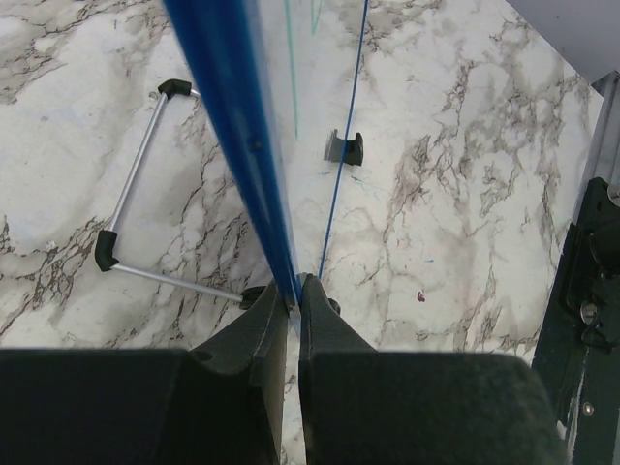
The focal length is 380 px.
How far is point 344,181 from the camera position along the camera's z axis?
335 mm

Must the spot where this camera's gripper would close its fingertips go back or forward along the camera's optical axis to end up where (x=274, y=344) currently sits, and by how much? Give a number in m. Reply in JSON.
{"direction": "back", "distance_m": 0.063}

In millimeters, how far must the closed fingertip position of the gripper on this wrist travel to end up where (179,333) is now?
141

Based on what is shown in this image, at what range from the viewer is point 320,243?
0.310 metres

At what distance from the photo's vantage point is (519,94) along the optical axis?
0.472 metres

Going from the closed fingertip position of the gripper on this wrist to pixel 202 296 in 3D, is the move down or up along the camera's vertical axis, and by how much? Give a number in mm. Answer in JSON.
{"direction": "down", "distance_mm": 23}

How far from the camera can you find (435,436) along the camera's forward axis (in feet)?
0.093

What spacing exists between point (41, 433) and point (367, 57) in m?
0.415

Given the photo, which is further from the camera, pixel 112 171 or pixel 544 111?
pixel 544 111

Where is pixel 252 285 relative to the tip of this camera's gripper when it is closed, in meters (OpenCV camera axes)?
(-0.038, 0.017, 0.132)

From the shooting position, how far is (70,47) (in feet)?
0.893

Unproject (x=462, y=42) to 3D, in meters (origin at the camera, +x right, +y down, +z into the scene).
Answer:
(0.180, -0.236, 0.454)

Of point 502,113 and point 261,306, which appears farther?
point 502,113

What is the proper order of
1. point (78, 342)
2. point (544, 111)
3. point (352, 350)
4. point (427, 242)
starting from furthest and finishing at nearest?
point (544, 111) > point (427, 242) > point (78, 342) > point (352, 350)

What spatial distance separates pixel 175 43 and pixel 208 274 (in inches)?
7.52

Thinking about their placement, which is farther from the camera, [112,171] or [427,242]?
[427,242]

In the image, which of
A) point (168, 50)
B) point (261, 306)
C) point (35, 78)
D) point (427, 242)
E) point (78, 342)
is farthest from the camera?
point (427, 242)

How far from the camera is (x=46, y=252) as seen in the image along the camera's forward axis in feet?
0.774

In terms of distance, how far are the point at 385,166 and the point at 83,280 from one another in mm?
262

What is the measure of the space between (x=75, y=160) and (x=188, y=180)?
7.5 centimetres

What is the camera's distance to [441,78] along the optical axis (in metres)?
0.422

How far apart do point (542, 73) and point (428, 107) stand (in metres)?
0.228

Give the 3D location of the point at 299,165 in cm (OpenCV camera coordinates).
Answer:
(-1.1, -6.1, 32.2)

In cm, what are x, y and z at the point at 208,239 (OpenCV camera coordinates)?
(-7.6, 0.2, 27.6)

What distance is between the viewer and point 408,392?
3.0 centimetres

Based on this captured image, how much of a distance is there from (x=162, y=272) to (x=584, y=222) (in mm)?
469

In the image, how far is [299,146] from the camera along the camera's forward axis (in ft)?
1.074
